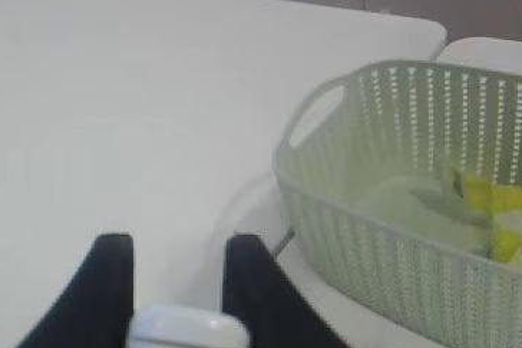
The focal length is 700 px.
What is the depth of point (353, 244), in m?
0.381
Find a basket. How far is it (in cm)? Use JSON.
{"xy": [389, 121], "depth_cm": 49.5}
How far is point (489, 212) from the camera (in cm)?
44.6
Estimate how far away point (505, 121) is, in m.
0.454
